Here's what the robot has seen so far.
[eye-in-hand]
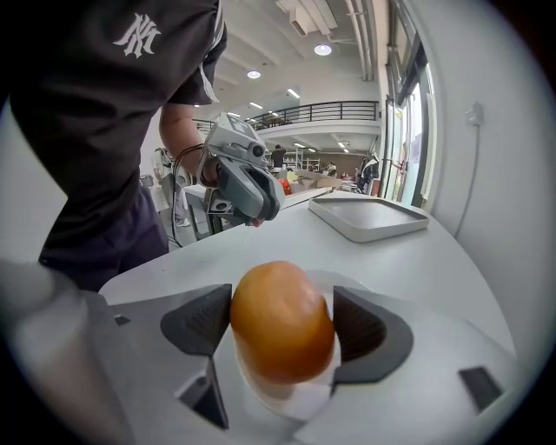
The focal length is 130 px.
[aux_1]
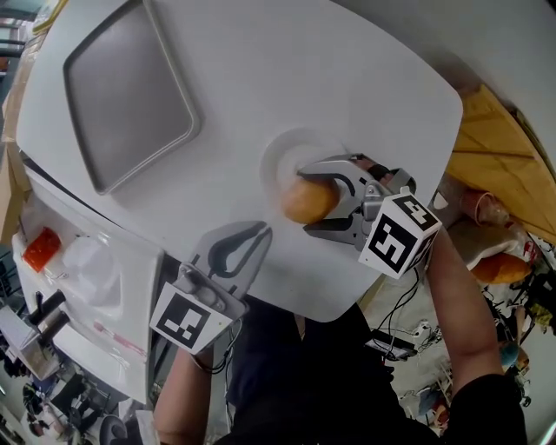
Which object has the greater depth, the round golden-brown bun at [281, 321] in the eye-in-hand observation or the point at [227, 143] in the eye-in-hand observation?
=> The point at [227, 143] in the eye-in-hand observation
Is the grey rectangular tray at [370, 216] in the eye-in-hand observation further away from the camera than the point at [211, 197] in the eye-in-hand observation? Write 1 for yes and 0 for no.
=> 1
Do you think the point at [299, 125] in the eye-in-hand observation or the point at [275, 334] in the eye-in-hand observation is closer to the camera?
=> The point at [275, 334] in the eye-in-hand observation
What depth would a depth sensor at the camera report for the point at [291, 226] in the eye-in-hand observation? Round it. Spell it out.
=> Thirty-three centimetres
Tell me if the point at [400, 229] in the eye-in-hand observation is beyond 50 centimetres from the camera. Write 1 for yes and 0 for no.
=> 0
